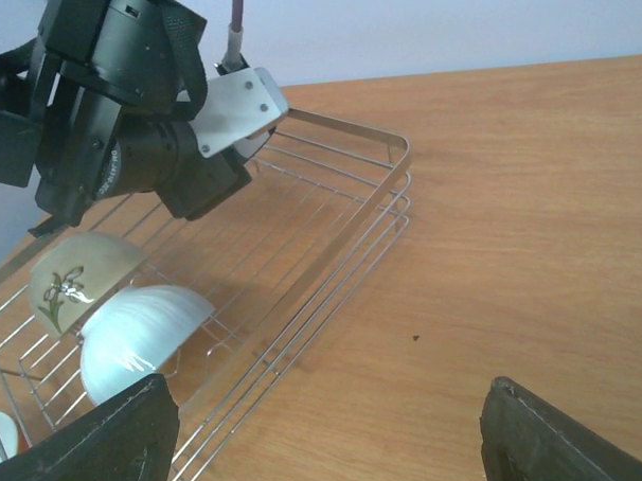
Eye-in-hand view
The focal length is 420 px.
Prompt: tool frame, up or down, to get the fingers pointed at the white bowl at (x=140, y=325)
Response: It's down in the gripper's frame.

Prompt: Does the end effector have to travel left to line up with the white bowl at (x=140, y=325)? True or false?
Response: True.

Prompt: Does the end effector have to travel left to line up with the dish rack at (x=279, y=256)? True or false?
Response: True.

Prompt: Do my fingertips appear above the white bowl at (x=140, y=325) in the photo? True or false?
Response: False.

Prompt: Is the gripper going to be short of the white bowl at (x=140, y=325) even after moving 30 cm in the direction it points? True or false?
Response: False.

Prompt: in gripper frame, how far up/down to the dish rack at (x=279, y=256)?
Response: It's 13.8 cm down.

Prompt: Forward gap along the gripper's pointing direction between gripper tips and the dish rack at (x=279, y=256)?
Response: That'd be 34.7 cm.

